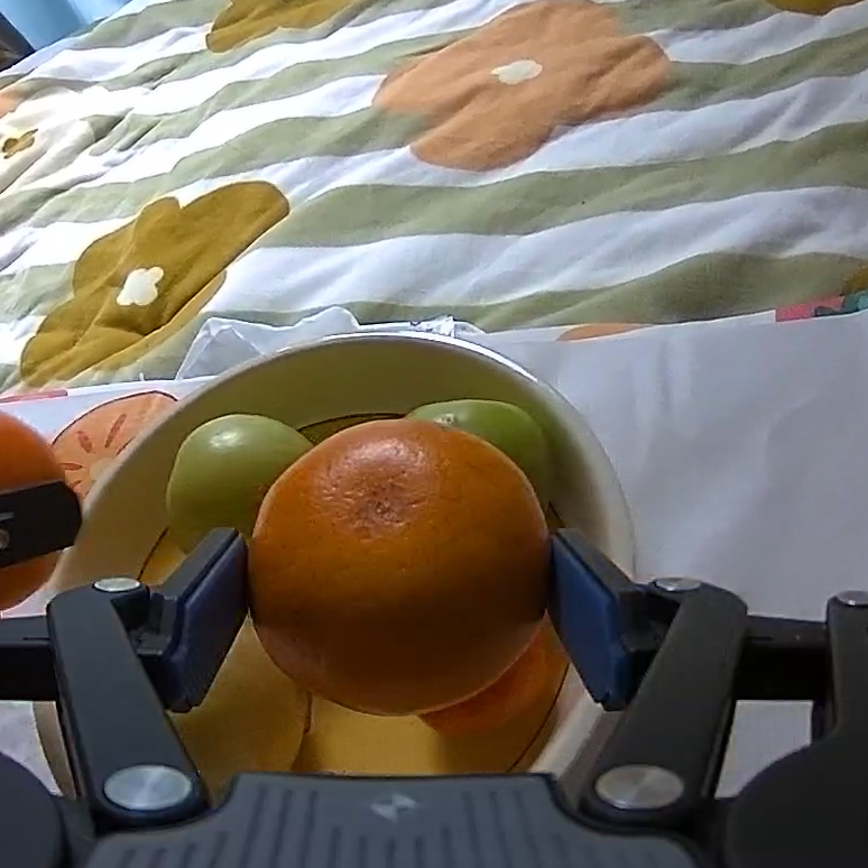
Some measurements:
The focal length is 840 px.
**Camera-relative depth: does the small orange fruit at (400, 546) move closer or farther to get to the bowl at (376, 374)?
Options: closer | farther**
farther

**Relative to the photo, should the small orange fruit at (400, 546) be pushed down or up so it arrives at the bowl at (376, 374)?
Options: down | up**
up

**Quick check: is the small orange fruit at (400, 546) more than 10 centimeters wide?
Options: Yes | No**
No

